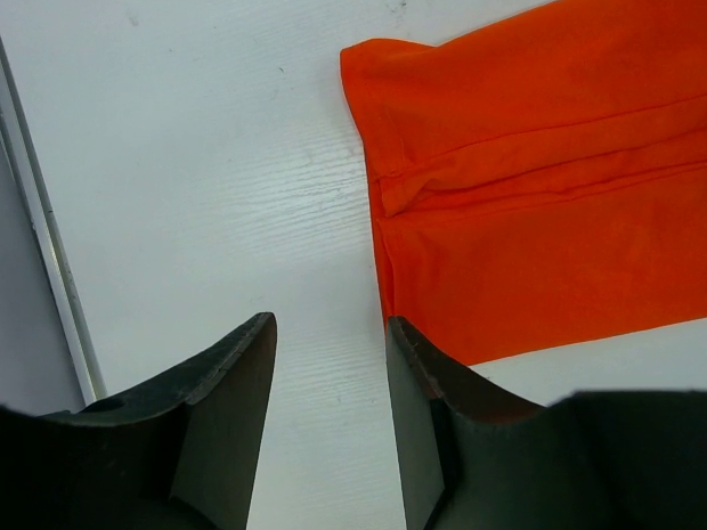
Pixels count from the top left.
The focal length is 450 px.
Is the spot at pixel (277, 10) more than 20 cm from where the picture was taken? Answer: Yes.
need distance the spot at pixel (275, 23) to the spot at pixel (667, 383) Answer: 38.4 cm.
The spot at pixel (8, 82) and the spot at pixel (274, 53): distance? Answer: 20.2 cm.
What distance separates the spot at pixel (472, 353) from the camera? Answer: 32.1 cm.
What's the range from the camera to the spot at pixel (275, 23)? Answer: 31.3 cm.
